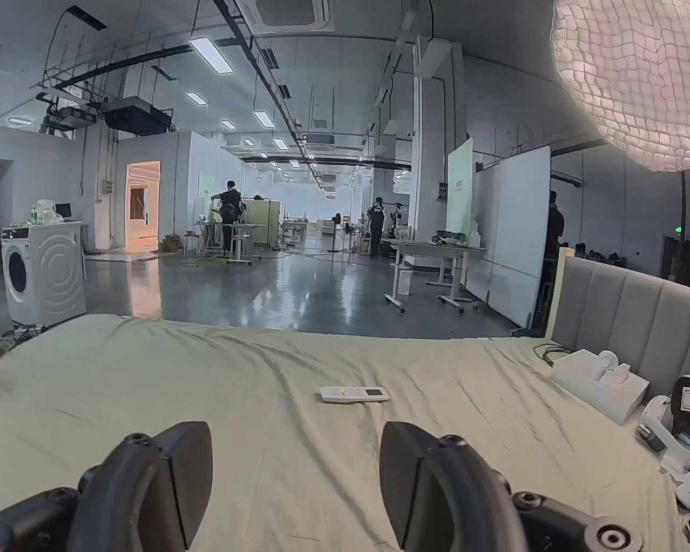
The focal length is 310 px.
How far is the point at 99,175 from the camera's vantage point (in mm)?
5377

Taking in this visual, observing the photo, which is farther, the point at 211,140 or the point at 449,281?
the point at 211,140

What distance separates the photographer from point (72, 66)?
3.472 m

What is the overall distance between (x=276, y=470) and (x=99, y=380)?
0.506 m

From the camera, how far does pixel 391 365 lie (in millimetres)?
846

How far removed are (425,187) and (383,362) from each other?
569.1 centimetres

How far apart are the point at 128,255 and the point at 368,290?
5.099 meters

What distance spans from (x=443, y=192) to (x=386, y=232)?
5.334 feet

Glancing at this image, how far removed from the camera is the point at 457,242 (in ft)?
11.799

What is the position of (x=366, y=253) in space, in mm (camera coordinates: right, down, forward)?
(484, -504, 6887)

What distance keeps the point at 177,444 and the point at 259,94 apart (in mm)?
7903

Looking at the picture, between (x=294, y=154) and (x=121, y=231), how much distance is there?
15.407 feet

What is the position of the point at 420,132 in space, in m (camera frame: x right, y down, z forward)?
(1.610, -2.945, 5.822)

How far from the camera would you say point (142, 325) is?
3.045ft

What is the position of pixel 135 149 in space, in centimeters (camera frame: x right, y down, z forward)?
(-500.2, -321.3, 591.7)

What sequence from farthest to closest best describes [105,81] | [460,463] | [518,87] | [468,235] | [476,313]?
[518,87], [105,81], [468,235], [476,313], [460,463]

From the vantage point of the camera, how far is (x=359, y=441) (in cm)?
51.2

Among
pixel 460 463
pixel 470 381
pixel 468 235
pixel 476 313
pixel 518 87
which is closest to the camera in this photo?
pixel 460 463

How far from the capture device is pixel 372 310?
3.252 m

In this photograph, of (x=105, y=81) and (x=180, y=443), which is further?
(x=105, y=81)

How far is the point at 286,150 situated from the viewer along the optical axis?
23.396 feet

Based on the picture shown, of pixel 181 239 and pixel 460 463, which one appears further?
pixel 181 239

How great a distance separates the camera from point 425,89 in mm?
5639
